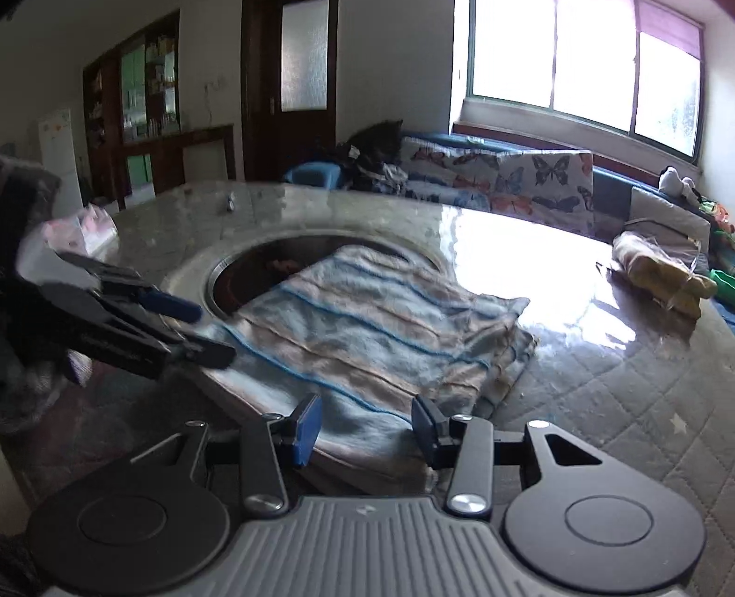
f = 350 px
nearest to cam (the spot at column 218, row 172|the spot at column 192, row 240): The spot at column 192, row 240.
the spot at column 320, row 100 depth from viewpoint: 2.47 metres.
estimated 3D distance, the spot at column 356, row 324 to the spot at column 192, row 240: 0.35 metres.
